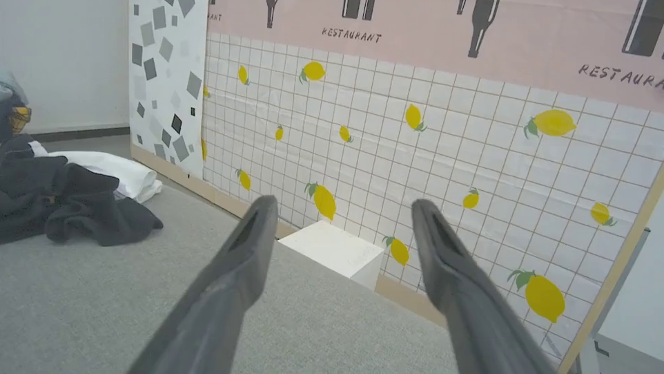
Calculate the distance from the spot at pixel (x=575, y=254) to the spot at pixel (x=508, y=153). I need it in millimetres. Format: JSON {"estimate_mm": 237}
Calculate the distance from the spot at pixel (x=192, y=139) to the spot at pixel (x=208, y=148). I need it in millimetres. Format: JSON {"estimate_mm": 94}
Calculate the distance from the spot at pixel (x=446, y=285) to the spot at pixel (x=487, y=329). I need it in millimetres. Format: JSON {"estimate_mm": 15}
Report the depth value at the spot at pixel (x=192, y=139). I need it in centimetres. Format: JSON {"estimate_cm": 129.8}
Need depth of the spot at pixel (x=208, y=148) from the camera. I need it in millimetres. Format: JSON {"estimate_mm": 1260}
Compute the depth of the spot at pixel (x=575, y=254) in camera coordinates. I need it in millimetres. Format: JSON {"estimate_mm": 666}
